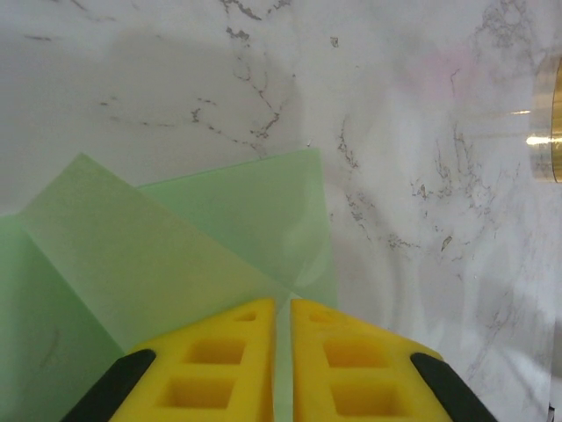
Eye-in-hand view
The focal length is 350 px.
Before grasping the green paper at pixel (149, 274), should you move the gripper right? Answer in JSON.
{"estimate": false}
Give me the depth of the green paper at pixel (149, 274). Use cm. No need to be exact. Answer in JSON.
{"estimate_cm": 7}
